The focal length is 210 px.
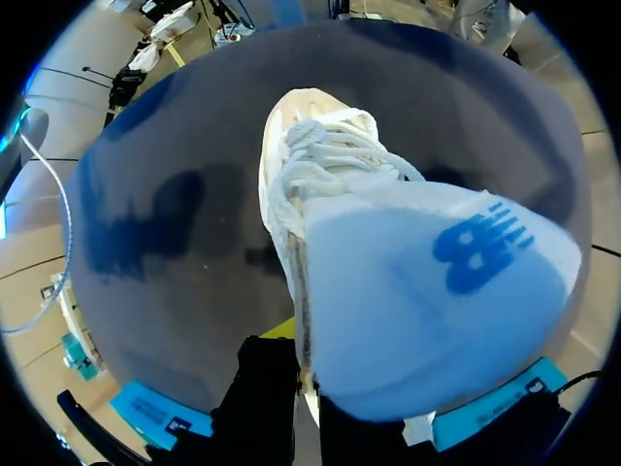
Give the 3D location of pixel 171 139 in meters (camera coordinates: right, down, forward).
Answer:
(-0.178, -0.128, 0.200)

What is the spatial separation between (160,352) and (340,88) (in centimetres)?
49.1

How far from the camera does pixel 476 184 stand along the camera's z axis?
0.540 ft

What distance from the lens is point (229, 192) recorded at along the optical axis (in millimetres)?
200

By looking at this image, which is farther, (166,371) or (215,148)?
(166,371)

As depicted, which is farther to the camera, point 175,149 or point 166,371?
point 166,371

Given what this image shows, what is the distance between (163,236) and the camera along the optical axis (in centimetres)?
22.1

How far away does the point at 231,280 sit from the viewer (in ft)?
0.704

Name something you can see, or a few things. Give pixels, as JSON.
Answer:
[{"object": "white laces", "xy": [325, 160]}, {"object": "pale tongue", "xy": [426, 291]}]

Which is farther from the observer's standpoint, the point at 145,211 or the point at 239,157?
the point at 145,211

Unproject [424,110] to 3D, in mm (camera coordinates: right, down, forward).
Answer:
(123, -136, 161)

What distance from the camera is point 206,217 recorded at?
208 mm

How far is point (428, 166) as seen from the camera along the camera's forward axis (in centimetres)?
17.1

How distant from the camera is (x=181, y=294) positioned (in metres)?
0.230

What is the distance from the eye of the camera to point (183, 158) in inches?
7.94

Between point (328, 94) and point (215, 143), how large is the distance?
13.2 cm

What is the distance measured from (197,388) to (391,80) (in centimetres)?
55.4

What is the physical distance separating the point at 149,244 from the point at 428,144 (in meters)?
0.367
